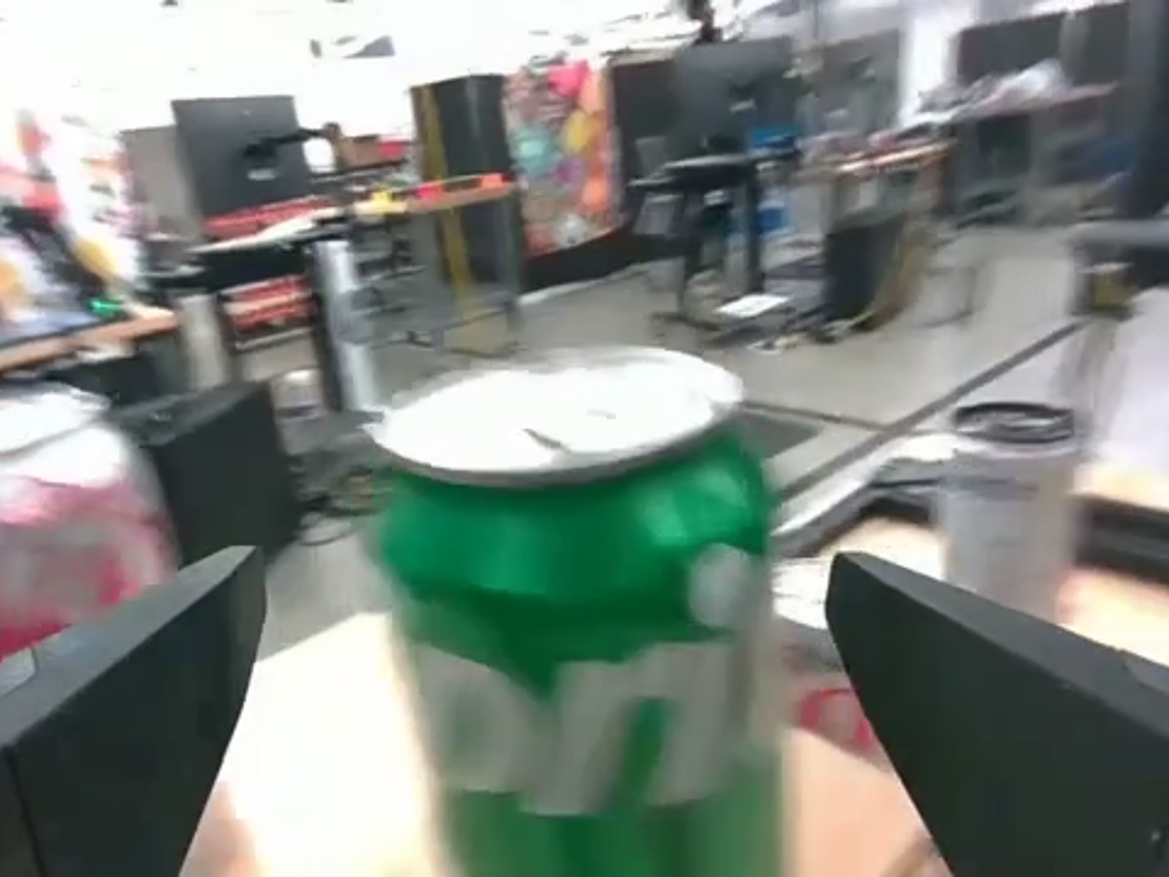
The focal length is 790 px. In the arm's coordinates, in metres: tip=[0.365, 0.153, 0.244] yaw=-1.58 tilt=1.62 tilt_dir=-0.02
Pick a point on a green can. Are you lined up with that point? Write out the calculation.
Green can: at (580, 612)
Spot straight below the gripper: (558, 668)
Gap right in the image ≈ 0.004 m
Gap up in the image ≈ 0.004 m
Image right, in the arm's axes = (cos(yaw), sin(yaw)) = (cos(-1.58), sin(-1.58)) = (-0.009, -1.000)
Image up, in the arm's axes = (-sin(yaw), cos(yaw)) = (1.000, -0.009)
Move = gap right × image right + gap up × image up = 0.004 × (-0.009, -1.000) + 0.004 × (1.000, -0.009) = (0.004, -0.004) m
Goal = tip + move = (0.365, 0.153) + (0.004, -0.004) = (0.369, 0.149) m
Length of the move = √(0.004² + (-0.004)²) = 0.006 m
Lined up (within 0.02 m)? 0.006 < 0.02, so yes
